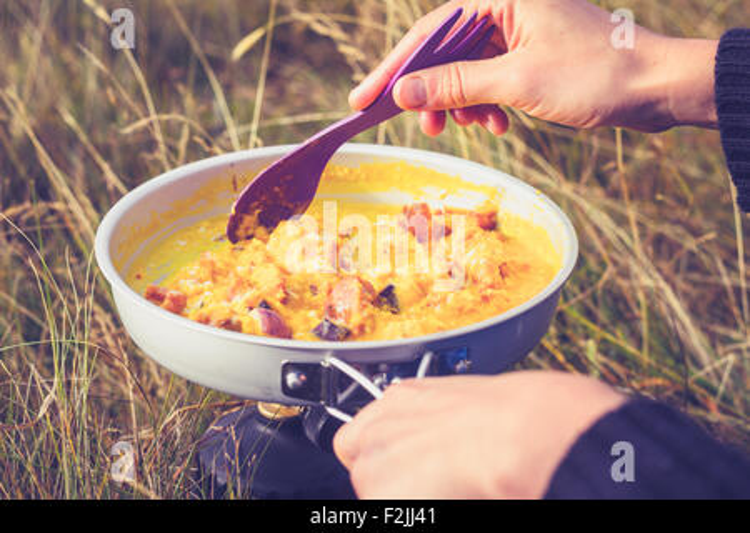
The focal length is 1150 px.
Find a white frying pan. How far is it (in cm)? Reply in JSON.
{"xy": [315, 357], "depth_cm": 40.1}
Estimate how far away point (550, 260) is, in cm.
48.7
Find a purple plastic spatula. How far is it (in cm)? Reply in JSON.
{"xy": [320, 149], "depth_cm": 50.7}
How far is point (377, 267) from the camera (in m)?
0.49
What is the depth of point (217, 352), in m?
0.41
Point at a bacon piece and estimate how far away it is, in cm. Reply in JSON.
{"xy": [349, 298], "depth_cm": 45.3}
